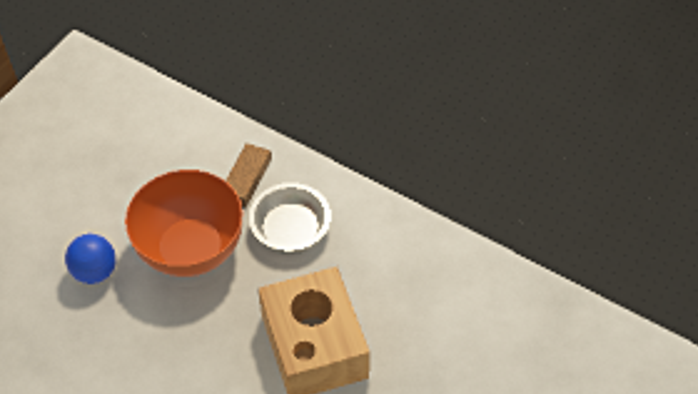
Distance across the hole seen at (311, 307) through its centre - 3 cm
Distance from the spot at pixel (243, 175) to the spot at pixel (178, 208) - 6 cm
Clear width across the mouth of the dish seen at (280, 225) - 6 cm
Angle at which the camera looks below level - 54 deg
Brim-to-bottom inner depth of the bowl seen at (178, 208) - 4 cm
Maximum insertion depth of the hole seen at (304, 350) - 1 cm
